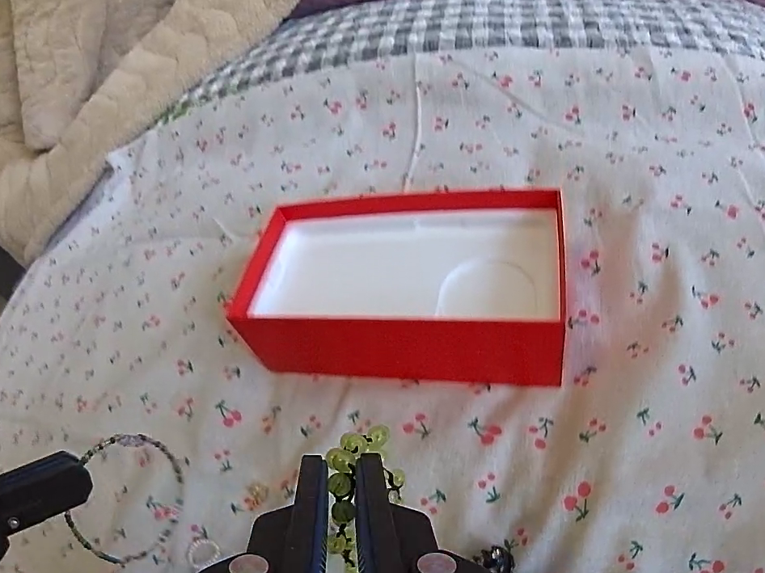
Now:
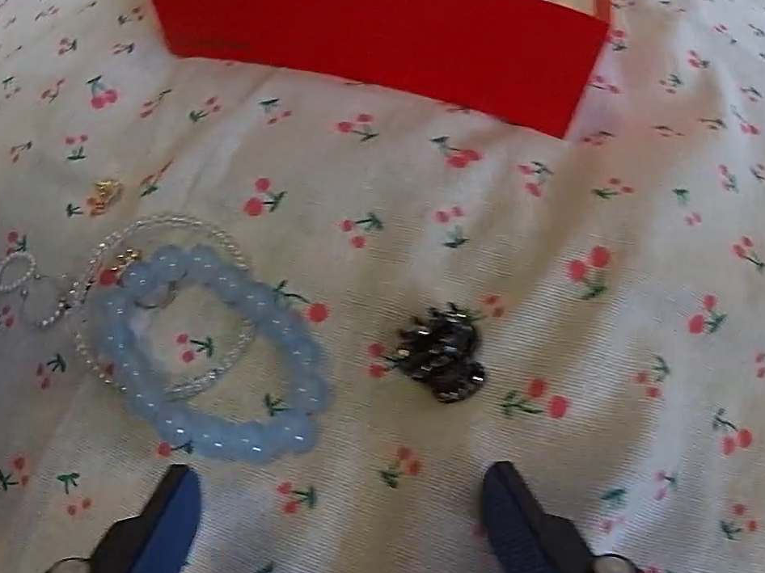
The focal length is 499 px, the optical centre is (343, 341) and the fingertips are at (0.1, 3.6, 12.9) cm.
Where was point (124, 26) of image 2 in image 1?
[225, 348]
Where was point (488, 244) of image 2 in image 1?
[514, 495]
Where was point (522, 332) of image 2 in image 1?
[541, 550]
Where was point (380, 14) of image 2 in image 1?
[413, 347]
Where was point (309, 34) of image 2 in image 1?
[368, 361]
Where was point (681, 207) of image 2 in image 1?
[645, 425]
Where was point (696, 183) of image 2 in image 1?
[659, 393]
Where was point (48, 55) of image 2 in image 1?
[170, 374]
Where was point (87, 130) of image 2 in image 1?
[227, 446]
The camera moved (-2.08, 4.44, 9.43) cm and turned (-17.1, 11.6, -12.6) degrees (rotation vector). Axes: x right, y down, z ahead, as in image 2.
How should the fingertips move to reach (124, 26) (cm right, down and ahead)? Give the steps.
Match in image 1: (225, 348)
Lens distortion: too large to triangulate
Depth ~ 19.2 cm
Right of the camera ~ -10.7 cm
Down from the camera ~ -15.5 cm
From the fingertips = (right, down, depth) - fingertips = (-10.7, -15.5, 19.2) - (0.1, 3.6, 12.9) = (-10.8, -19.1, 6.3) cm
Between the fingers? no
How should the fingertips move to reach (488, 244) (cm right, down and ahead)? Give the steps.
Match in image 1: (514, 495)
Lens distortion: too large to triangulate
Depth ~ 14.6 cm
Right of the camera ~ 4.5 cm
Down from the camera ~ -3.0 cm
From the fingertips = (right, down, depth) - fingertips = (4.5, -3.0, 14.6) - (0.1, 3.6, 12.9) = (4.4, -6.6, 1.7) cm
Between the fingers? no
